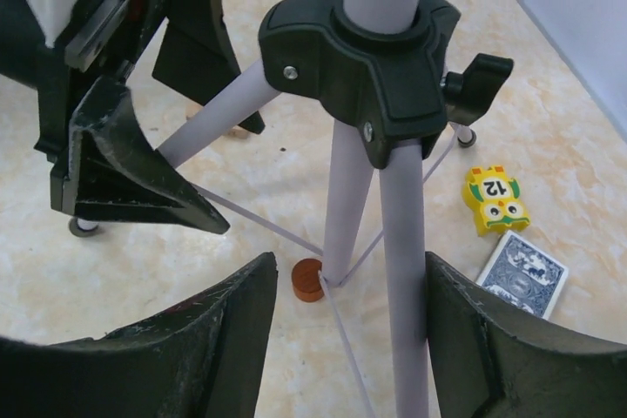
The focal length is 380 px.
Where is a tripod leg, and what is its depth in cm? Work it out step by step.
Location: (401, 182)
Opposite edges: (387, 280), (425, 278)
Size in the image = sqrt((425 - 387)**2 + (280 - 278)**2) = 38 px
Actual size ~ 1.3 cm
Distance = focal length * actual size / size in the image = 380 * 1.3 / 38 = 13.0 cm
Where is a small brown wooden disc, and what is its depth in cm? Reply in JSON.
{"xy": [306, 286], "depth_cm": 29.5}
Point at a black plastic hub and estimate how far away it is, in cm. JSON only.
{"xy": [366, 71], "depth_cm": 11.8}
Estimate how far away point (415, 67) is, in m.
0.118
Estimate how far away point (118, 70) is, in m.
0.178
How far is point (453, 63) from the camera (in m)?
0.481
